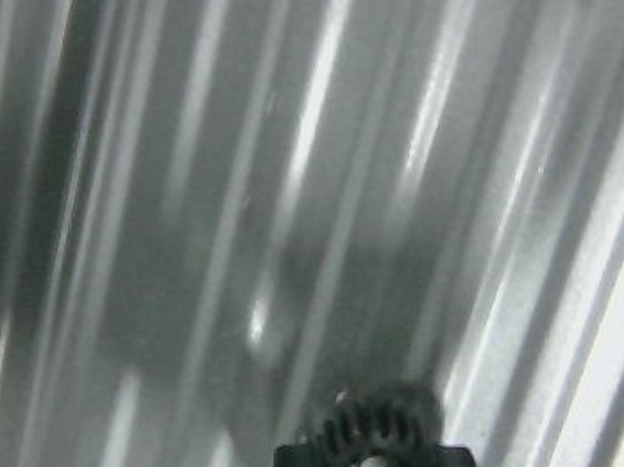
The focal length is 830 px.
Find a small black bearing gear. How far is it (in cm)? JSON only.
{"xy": [372, 442], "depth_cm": 14.7}
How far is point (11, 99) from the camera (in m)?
0.145
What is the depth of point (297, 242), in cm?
15.3
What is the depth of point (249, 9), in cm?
14.4
